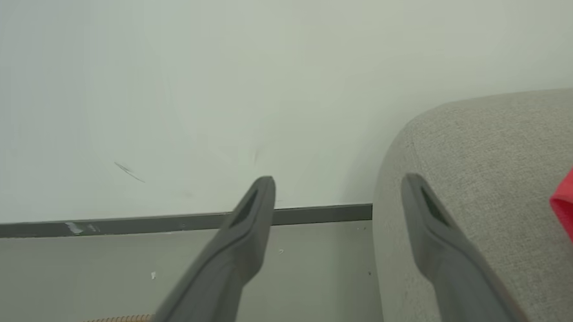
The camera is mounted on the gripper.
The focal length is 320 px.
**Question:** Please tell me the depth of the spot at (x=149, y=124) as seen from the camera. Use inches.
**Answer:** Approx. 21.3 inches

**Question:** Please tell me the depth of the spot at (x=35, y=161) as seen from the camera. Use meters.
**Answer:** Approx. 0.622 meters

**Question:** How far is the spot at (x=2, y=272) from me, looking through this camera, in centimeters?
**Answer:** Approx. 68.4 centimeters

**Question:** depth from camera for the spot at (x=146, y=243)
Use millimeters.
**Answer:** Approx. 685 millimeters

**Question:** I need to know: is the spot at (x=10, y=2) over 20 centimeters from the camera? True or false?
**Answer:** True

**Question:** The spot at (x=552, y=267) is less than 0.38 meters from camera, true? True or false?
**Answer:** True

